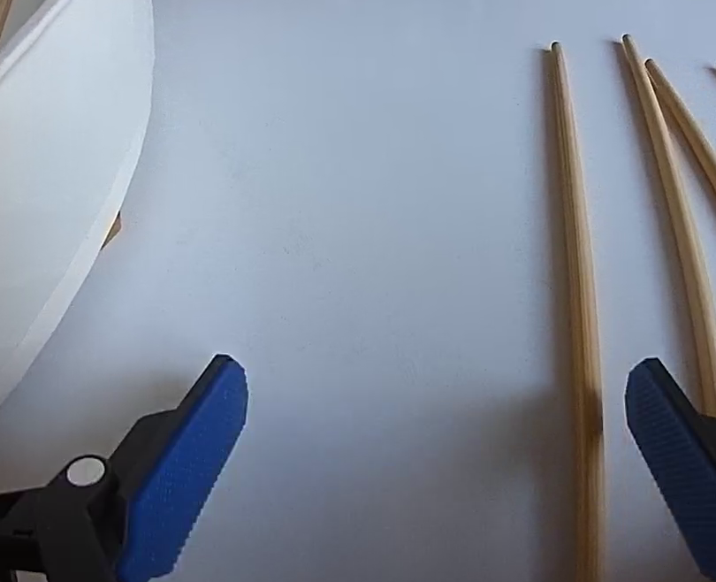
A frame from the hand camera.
Need depth of the spot at pixel column 500, row 123 from the camera. Report lengths in inches. A rough figure will do. Don't use digits.
Seven inches
When you look at this picture and think about how far things are from the camera, which would you say is nearer, the spot at pixel column 505, row 11 or the spot at pixel column 506, row 363?
The spot at pixel column 506, row 363
What is the distance between the camera and the spot at pixel column 193, row 320, in inches? A rough figure will do. Don't use digits.
Six inches
does the spot at pixel column 384, row 28 exceed 3 inches in distance from the camera
Yes
Pick the farther one: the spot at pixel column 566, row 248 or the spot at pixel column 453, row 581.
The spot at pixel column 566, row 248
What's the distance between the spot at pixel column 193, row 320 and the spot at pixel column 384, row 28, in inches? A rough figure will do. Don't use digits.
Five inches
